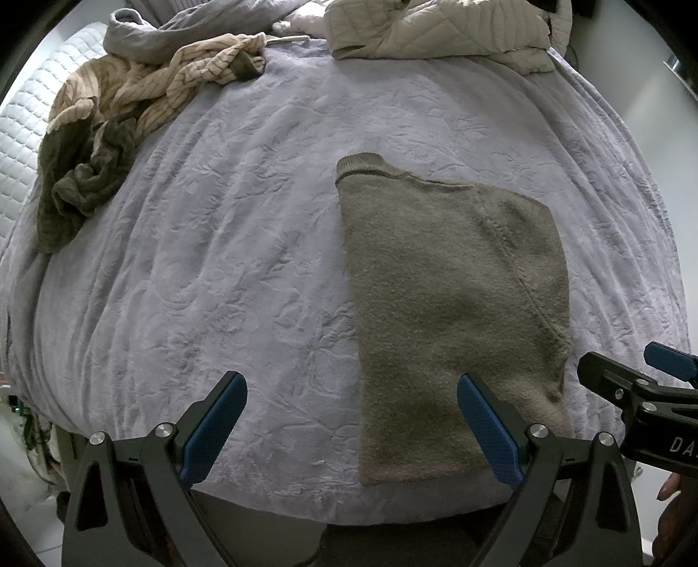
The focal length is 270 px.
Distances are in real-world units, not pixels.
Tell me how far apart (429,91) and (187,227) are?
401 mm

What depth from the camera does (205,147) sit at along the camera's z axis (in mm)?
321

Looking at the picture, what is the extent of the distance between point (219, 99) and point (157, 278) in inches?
13.52

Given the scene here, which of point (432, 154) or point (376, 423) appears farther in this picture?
point (432, 154)

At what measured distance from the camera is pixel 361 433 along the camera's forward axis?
7.64 inches

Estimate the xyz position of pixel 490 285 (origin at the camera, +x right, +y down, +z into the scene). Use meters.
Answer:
(0.118, -0.008, 0.206)

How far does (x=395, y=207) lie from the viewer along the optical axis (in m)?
0.24

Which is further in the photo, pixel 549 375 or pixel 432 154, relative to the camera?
pixel 432 154

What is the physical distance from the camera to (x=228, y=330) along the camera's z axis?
0.25 metres

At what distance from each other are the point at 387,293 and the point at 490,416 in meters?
0.14

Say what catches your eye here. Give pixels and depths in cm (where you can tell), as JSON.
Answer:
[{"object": "lilac bedspread", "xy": [227, 244], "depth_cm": 28.1}, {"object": "grey garment", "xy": [174, 26]}, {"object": "khaki knitted sweater", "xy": [453, 314], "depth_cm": 20.0}]

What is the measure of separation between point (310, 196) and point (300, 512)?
0.34 meters

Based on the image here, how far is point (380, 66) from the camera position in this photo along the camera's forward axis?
335 millimetres

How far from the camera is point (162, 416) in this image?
0.23 metres

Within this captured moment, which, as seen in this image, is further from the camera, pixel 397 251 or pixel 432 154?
pixel 432 154

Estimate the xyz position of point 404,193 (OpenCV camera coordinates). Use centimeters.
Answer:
(5.3, -10.2, 25.1)

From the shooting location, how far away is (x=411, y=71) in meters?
0.33

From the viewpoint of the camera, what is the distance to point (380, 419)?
0.19 metres
